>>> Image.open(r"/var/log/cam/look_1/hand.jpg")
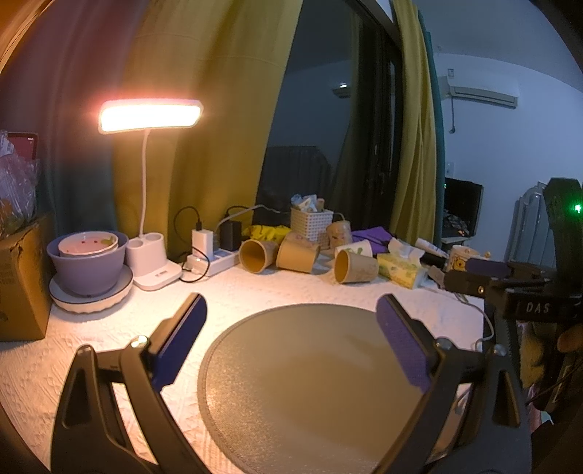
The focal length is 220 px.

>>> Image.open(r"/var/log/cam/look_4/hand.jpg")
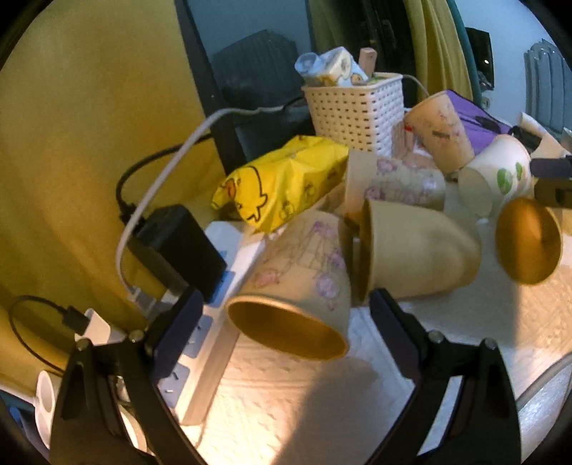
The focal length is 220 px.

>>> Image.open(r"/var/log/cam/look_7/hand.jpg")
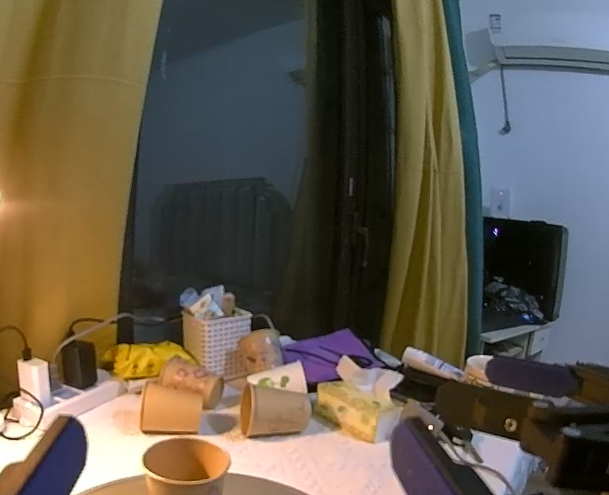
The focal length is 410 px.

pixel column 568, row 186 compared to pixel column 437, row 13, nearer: pixel column 437, row 13
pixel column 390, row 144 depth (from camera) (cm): 135.4
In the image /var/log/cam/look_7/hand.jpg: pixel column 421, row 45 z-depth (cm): 126.9
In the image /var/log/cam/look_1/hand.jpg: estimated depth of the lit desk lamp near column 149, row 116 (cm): 22.2
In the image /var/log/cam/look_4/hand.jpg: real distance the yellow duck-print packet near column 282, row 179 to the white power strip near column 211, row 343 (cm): 13.4
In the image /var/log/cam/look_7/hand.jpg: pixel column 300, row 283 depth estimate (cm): 142.1
